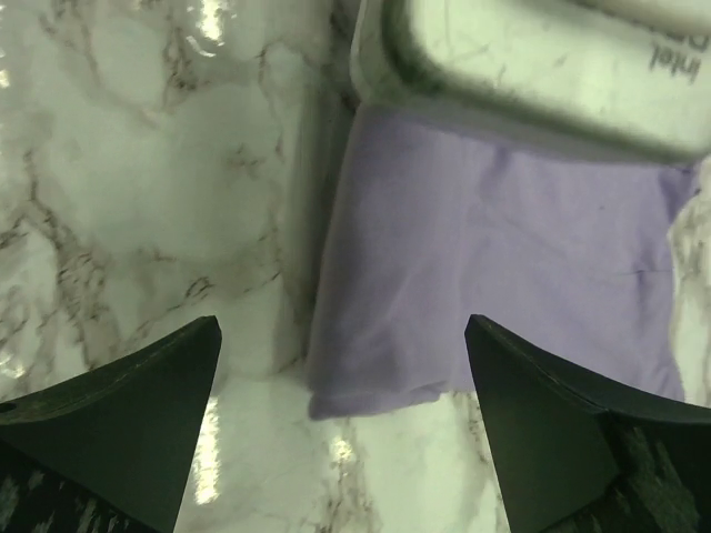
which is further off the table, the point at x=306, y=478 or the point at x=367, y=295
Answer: The point at x=367, y=295 is higher.
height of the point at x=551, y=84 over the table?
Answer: Its height is 17.3 cm.
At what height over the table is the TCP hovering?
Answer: I'd estimate 6.6 cm.
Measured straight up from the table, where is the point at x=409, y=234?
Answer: It's 4.4 cm up.
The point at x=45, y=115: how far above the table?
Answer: Its height is 0.0 cm.
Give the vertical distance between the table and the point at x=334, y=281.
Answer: Its height is 3.3 cm.
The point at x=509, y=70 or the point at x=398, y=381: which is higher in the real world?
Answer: It's the point at x=509, y=70.
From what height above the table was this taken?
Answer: The camera is at 20.0 cm.
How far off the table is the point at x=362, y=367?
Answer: It's 3.3 cm up.
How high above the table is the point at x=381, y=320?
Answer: Its height is 4.0 cm.
